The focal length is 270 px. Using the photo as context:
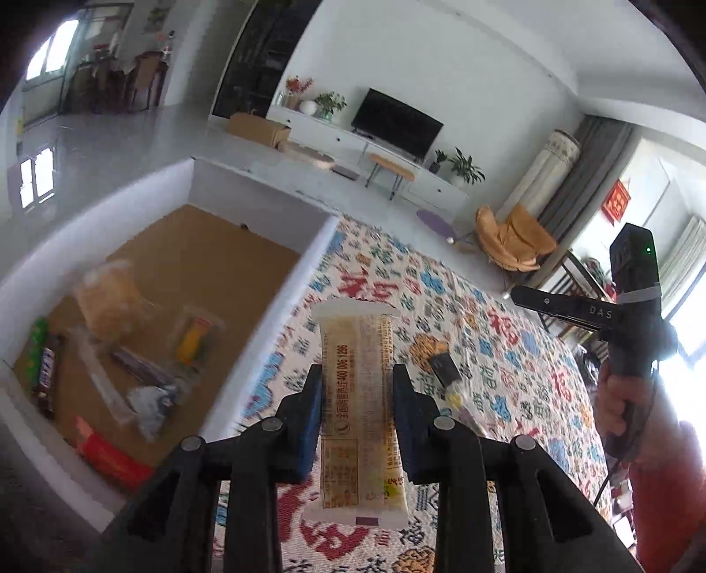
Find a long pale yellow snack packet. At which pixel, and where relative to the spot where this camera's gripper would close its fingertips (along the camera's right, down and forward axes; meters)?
[358, 397], offset (0.001, 0.005, -0.020)

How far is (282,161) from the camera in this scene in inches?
85.42

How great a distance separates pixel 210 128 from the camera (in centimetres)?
220.2

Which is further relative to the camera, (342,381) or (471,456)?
(342,381)

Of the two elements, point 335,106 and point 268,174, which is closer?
point 268,174

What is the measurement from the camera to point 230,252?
408mm

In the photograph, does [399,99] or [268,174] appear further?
[399,99]

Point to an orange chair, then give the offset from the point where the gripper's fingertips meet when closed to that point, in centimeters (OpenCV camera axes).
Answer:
(512, 238), offset (142.7, -63.0, 202.5)

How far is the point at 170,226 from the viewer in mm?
378

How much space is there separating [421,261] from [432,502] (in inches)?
21.73

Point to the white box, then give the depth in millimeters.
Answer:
(283, 300), 255 millimeters

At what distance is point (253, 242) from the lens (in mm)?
448

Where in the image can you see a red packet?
(110, 456)

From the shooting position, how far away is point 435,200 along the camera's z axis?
105.56 inches

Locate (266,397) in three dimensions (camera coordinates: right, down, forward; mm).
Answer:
(-103, 107, 283)

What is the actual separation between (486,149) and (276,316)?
3.088 m

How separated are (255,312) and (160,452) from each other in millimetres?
222

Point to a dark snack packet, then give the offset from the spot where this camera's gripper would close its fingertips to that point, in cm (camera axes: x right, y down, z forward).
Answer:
(444, 368), offset (14.5, 7.4, 29.7)

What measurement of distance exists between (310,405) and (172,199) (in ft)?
1.609

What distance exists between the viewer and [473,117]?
2.193 m

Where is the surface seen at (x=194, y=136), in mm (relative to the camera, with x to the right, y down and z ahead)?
(-1600, -1639, 1943)

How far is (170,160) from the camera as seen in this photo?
1.529 meters
